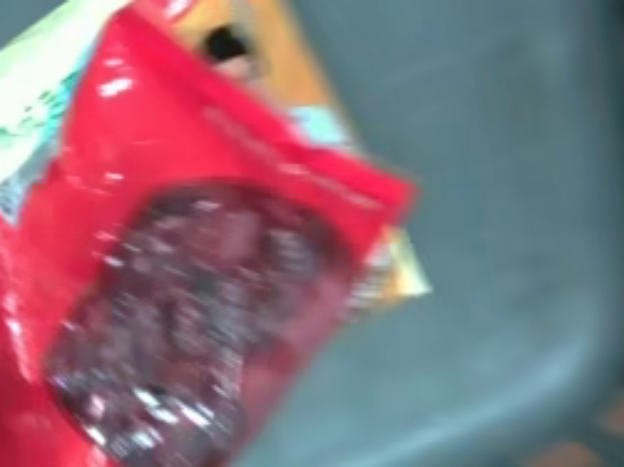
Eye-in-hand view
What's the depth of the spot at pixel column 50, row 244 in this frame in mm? 181
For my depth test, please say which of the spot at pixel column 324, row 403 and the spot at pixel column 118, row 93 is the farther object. spot at pixel column 324, row 403
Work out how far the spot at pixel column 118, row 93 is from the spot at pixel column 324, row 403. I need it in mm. 131
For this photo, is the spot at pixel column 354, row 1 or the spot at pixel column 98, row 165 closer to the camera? spot at pixel column 98, row 165
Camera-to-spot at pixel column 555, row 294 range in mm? 290
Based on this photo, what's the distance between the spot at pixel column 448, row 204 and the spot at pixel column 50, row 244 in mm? 134
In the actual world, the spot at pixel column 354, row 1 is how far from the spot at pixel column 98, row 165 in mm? 98
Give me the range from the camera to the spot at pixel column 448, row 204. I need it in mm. 268
